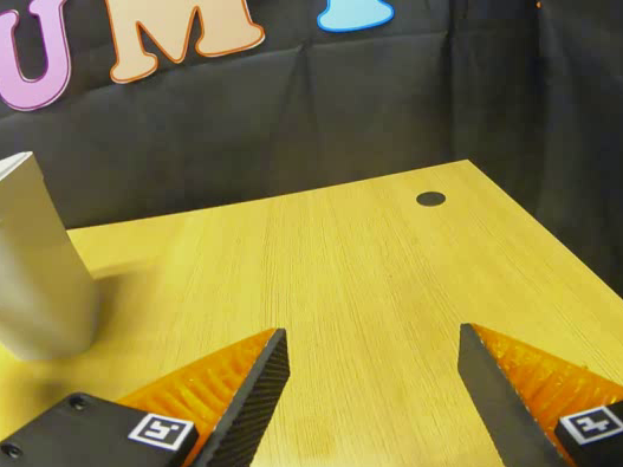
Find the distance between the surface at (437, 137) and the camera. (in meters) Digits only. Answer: 0.832
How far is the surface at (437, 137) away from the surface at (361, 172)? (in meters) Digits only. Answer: 0.200
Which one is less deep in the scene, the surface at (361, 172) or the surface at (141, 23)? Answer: surface at (141, 23)
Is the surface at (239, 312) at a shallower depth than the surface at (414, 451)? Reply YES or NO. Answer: NO.
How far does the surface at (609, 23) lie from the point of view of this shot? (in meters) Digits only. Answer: 0.491
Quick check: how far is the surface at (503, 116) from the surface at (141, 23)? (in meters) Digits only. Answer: 0.863
